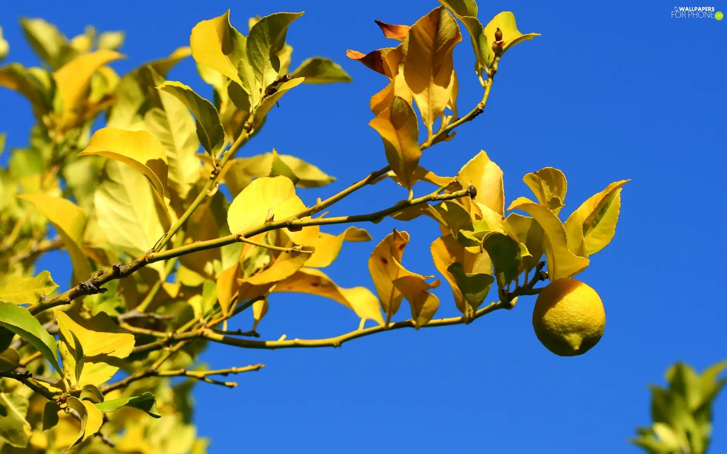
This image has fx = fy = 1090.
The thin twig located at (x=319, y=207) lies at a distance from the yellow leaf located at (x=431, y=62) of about 6 inches.
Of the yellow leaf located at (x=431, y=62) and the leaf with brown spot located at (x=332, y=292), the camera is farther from the leaf with brown spot.
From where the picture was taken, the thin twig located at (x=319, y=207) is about 32 inches away.
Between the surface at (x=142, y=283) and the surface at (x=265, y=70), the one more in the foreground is the surface at (x=265, y=70).
